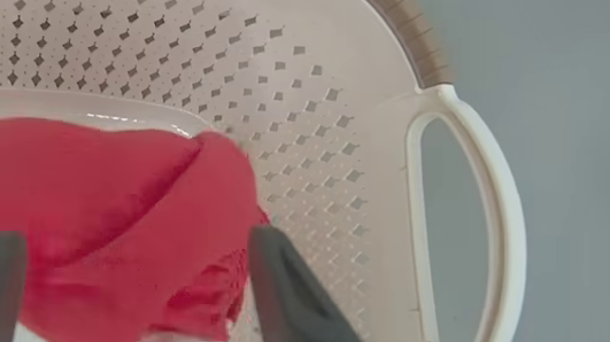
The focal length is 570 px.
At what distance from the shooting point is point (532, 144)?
49.7 centimetres

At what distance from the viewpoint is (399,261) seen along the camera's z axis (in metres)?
0.231

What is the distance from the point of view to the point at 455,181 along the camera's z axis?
1.513 feet

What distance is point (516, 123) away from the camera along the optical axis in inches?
19.49

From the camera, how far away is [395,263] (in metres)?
0.232

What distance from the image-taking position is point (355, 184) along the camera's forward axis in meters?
0.244

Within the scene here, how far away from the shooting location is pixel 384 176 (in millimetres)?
234

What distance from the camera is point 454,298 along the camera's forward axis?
446mm

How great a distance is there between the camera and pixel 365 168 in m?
0.240
